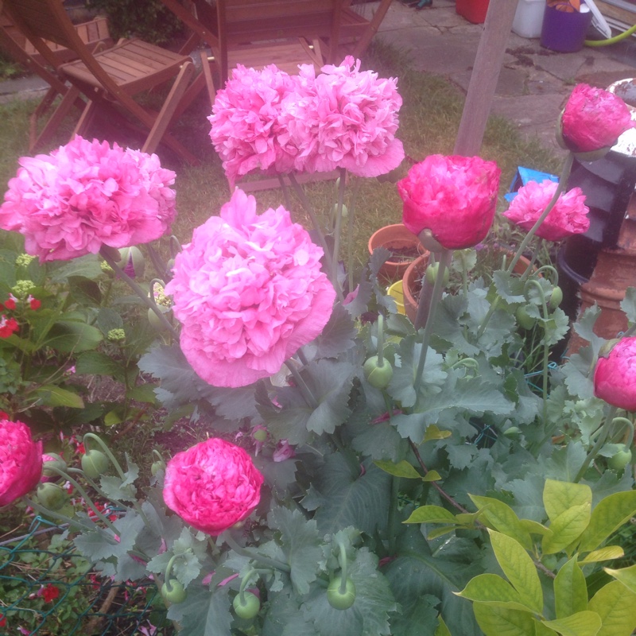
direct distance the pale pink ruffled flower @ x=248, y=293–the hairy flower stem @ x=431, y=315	6 inches
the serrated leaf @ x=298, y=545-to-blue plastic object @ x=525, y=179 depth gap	32 inches
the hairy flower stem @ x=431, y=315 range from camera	27 inches
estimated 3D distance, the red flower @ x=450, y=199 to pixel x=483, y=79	13 inches
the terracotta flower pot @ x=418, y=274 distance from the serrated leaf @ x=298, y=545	29 inches
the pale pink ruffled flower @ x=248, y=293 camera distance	24 inches
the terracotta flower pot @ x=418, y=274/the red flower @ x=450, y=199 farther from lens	the terracotta flower pot
